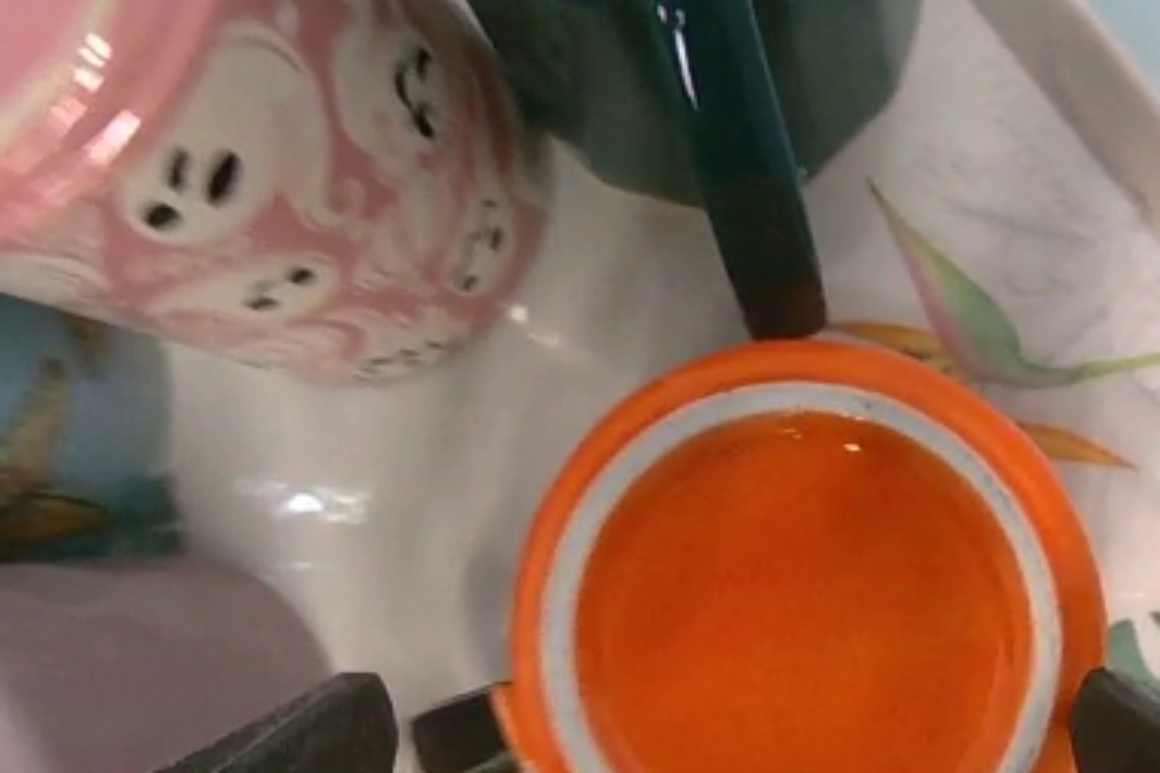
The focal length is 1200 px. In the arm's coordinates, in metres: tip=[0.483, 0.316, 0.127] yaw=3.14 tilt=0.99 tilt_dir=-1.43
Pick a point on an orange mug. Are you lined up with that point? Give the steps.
Orange mug: pixel (808, 622)
Spot straight below the gripper: (752, 699)
Error right in the image ≈ 0.008 m
Error up in the image ≈ 0.011 m
Image right, in the arm's axes = (cos(yaw), sin(yaw)) = (cos(3.14), sin(3.14)) = (-1.000, 0.002)
Image up, in the arm's axes = (-sin(yaw), cos(yaw)) = (-0.002, -1.000)
Move = error right × image right + error up × image up = 0.008 × (-1.000, 0.002) + 0.011 × (-0.002, -1.000) = (-0.008, -0.011) m
Goal = tip + move = (0.483, 0.316) + (-0.008, -0.011) = (0.475, 0.305) m
Length of the move = √((-0.008)² + (-0.011)²) = 0.014 m
Lined up (within 0.02 m)? 0.014 < 0.02, so yes
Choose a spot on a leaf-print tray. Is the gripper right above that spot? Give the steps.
Leaf-print tray: pixel (1024, 226)
Spot straight below the gripper: (752, 699)
Error right in the image ≈ 0.040 m
Error up in the image ≈ 0.092 m
Image right, in the arm's axes = (cos(yaw), sin(yaw)) = (cos(3.14), sin(3.14)) = (-1.000, 0.002)
Image up, in the arm's axes = (-sin(yaw), cos(yaw)) = (-0.002, -1.000)
Move = error right × image right + error up × image up = 0.040 × (-1.000, 0.002) + 0.092 × (-0.002, -1.000) = (-0.040, -0.092) m
Goal = tip + move = (0.483, 0.316) + (-0.040, -0.092) = (0.443, 0.224) m
Length of the move = √((-0.040)² + (-0.092)²) = 0.100 m
Lined up (within 0.02 m)? 0.100 ≥ 0.02, so no
